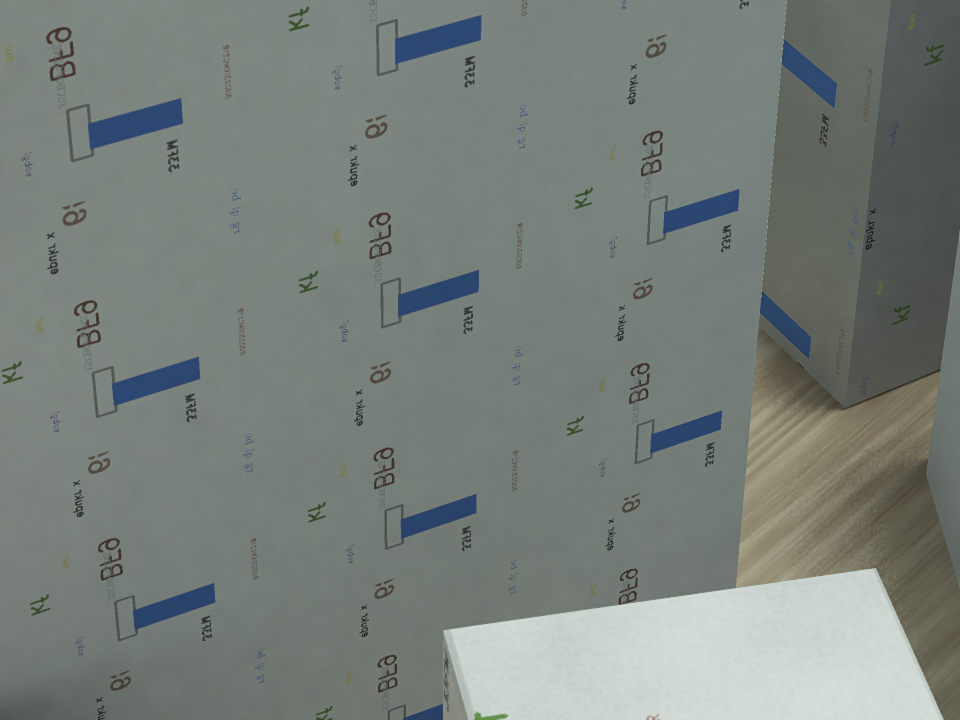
* **closer to camera (point (611, 365) vs point (718, 598)):** point (718, 598)
* **point (202, 227) depth (centimetres):** 47.3
* **dist point (567, 399) to point (635, 514) (centimetres):** 3.8
* **est. distance point (211, 677) to point (17, 513) (centimetres):** 6.1
* **depth reading for point (17, 513) (centimetres):** 49.0
* **Euclidean point (611, 365)–point (718, 598) (centimetres):** 15.1
* **camera depth of point (635, 514) (centimetres):** 56.3
